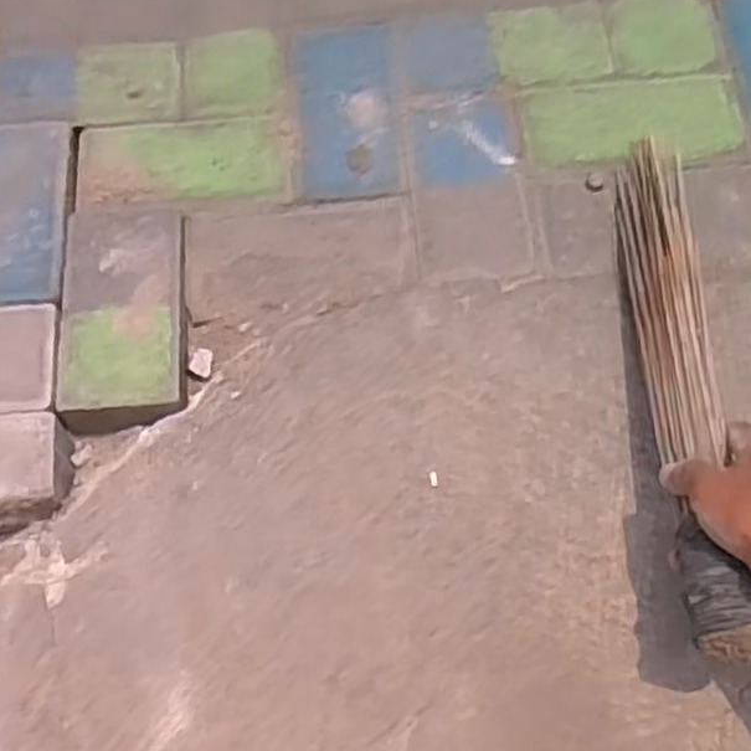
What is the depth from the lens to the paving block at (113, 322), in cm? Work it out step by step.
Edges: (127, 208), (122, 430)
Real span across the line of sight ≈ 19.4 cm
Apparent span = sqrt((127 - 122)^2 + (430 - 208)^2) = 222 px
Focal length ≈ 850 px
Distance = focal length * real span / apparent span = 850 * 19.4 / 222 = 74.3 cm
